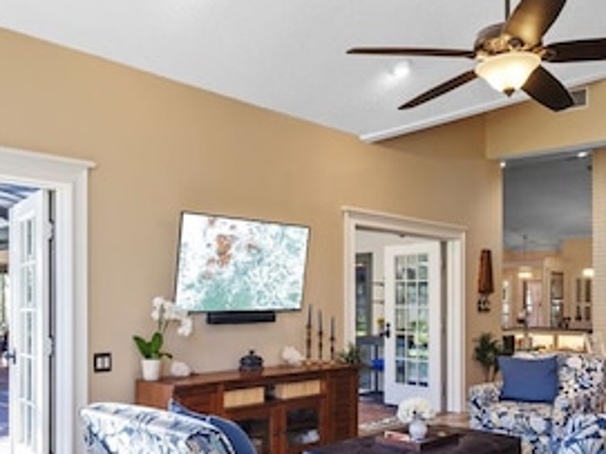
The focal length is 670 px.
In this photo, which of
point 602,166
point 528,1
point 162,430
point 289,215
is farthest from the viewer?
point 602,166

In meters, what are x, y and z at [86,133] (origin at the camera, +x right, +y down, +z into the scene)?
(-1.38, -0.57, 4.55)

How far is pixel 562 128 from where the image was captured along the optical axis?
7156 mm

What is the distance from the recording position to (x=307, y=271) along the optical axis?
233 inches

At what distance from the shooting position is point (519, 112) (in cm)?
772

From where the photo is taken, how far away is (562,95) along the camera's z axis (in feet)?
11.0

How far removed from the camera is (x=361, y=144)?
6.58m

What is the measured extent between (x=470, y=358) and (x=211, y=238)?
394 cm

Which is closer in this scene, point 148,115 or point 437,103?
point 148,115

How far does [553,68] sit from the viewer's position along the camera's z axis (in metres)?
6.15

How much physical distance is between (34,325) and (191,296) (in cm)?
106

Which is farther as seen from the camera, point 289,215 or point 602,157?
point 602,157

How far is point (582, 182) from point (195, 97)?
25.3 ft

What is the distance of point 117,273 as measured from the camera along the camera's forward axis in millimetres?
4608

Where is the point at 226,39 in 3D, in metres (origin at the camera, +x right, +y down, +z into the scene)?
(-0.49, -1.22, 4.74)

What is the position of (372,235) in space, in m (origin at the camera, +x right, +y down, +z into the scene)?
(1.04, 0.17, 9.95)

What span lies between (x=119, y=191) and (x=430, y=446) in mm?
2633

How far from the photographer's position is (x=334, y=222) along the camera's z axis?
621cm

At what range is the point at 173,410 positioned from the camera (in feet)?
8.48

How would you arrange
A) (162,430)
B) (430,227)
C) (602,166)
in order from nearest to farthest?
(162,430)
(430,227)
(602,166)

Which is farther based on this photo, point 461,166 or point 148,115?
point 461,166

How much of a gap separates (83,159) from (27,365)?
1.44 meters

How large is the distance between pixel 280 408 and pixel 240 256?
1216 millimetres
